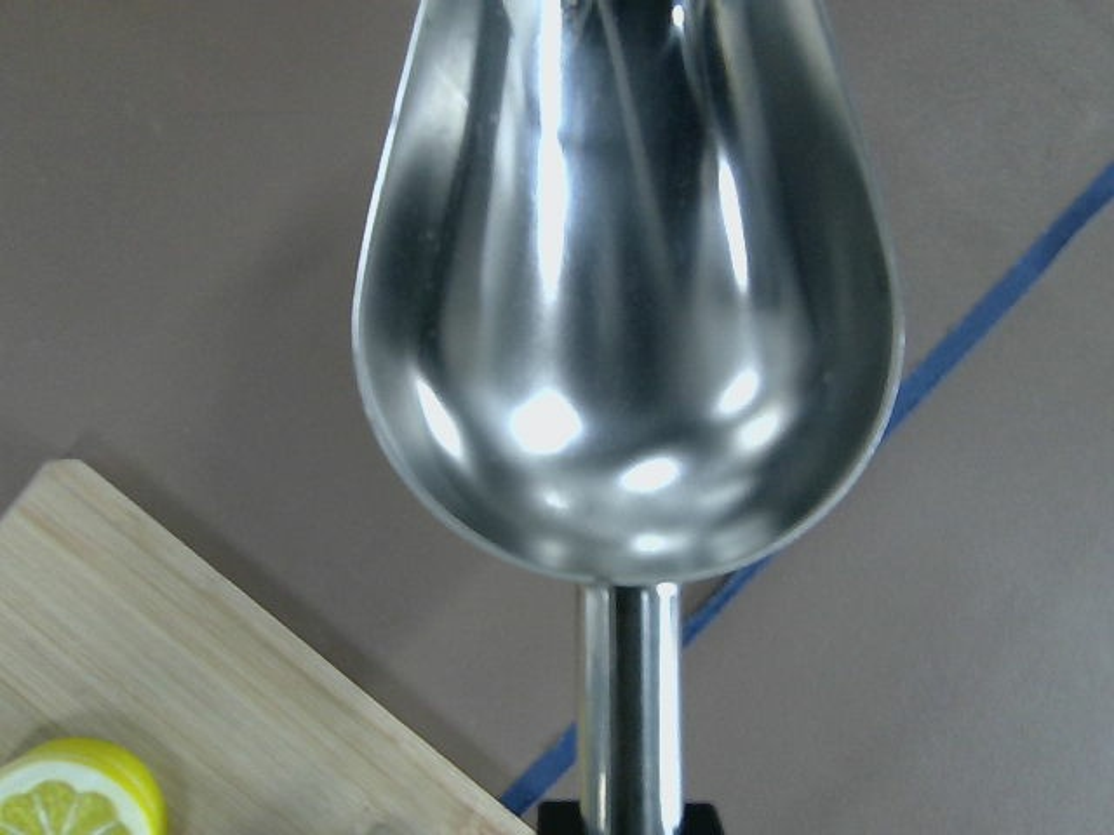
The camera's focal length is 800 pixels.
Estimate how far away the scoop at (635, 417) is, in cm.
12.6
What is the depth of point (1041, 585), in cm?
28.3
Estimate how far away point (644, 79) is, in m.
0.13
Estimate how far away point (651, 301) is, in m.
0.13
